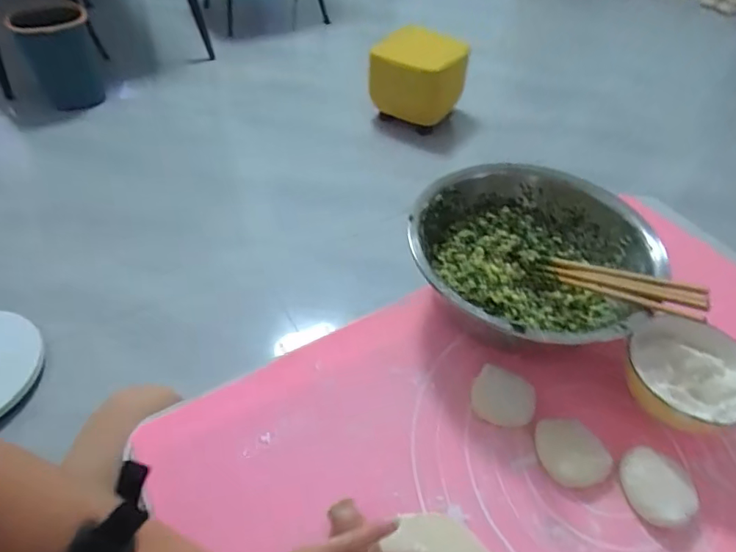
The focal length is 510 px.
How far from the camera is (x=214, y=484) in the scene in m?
0.434

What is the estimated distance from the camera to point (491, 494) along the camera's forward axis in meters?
0.439

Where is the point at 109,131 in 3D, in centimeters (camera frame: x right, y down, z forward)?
(-78.1, -43.6, 152.7)

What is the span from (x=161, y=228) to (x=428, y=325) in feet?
4.150

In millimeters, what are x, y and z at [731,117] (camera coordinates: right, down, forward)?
(1348, -589, 1874)

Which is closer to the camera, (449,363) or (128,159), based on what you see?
(449,363)

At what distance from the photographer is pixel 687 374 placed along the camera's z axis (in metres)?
0.485

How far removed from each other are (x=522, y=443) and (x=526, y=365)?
91 mm

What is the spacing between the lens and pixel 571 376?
1.741ft

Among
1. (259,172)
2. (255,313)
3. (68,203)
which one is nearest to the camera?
(255,313)

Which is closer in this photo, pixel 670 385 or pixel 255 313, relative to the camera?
pixel 670 385

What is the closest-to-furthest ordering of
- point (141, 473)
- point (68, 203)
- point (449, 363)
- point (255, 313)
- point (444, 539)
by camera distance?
point (141, 473)
point (444, 539)
point (449, 363)
point (255, 313)
point (68, 203)

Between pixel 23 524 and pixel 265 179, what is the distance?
4.149ft

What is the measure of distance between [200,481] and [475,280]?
1.089ft

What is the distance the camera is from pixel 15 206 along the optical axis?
1.752 meters

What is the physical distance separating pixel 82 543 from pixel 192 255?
1314mm

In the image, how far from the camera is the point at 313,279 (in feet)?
4.396

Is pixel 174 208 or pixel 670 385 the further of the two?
pixel 174 208

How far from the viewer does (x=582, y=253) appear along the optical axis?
62.3cm

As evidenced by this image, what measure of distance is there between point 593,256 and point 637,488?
0.279m

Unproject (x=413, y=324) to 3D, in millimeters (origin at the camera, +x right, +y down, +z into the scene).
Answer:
(50, 53, 552)

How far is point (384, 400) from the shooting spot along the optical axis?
0.499 meters

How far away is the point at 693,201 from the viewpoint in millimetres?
1670
